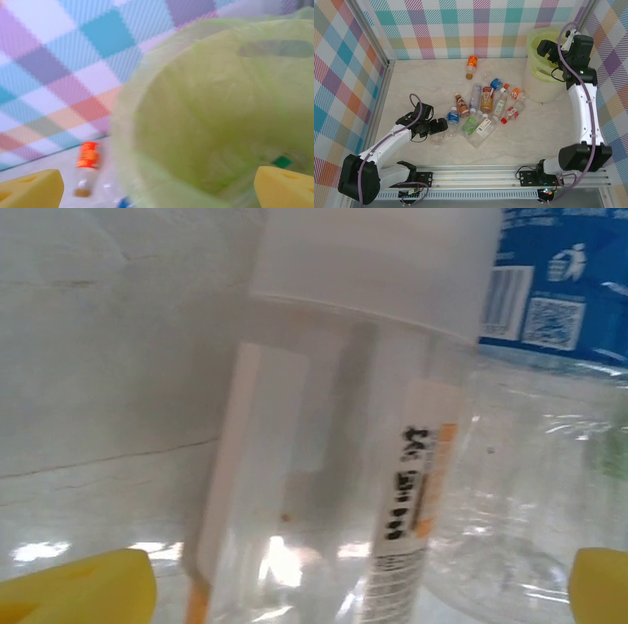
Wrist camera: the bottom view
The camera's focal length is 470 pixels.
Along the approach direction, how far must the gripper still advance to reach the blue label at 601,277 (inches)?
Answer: 1.7 in.
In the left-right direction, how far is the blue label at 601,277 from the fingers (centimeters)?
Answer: 5.7 cm to the right.
